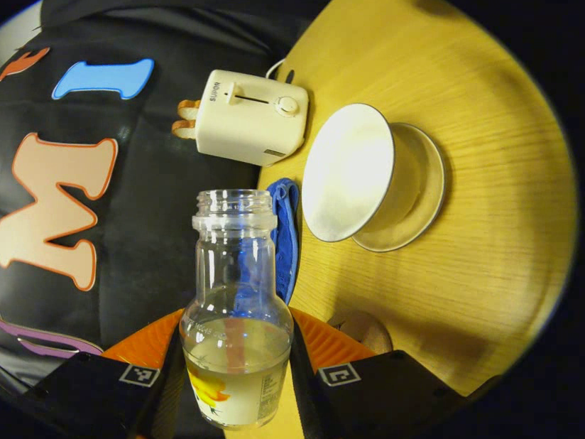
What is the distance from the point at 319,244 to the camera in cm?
24.3

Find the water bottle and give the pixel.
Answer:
(237, 313)

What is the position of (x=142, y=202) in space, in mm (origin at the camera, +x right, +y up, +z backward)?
(-289, 39, -369)

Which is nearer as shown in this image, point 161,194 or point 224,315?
point 224,315

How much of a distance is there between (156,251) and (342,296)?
1.216ft

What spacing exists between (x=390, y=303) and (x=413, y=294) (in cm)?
2.1

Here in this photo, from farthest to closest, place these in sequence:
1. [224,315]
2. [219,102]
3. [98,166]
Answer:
[98,166], [219,102], [224,315]

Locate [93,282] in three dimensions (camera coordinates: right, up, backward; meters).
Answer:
(-0.396, -0.155, -0.315)

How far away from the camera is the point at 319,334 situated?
101 mm

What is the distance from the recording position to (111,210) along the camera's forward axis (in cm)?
33.8

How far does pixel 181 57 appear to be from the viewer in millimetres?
345

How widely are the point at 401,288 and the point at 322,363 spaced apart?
0.084 metres

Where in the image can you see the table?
(466, 136)

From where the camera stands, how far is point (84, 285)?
0.991 feet

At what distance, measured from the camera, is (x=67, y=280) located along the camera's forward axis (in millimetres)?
283

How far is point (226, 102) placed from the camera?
0.785 feet

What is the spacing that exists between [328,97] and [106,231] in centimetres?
47.2

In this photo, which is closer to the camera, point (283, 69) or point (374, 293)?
point (374, 293)

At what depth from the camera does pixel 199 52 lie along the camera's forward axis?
36.8 centimetres
